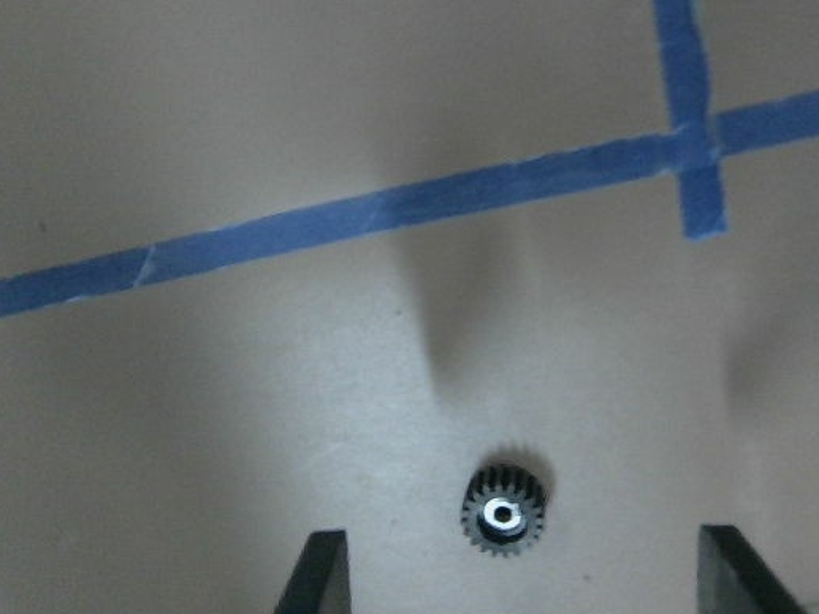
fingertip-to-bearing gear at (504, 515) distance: 1.3 inches
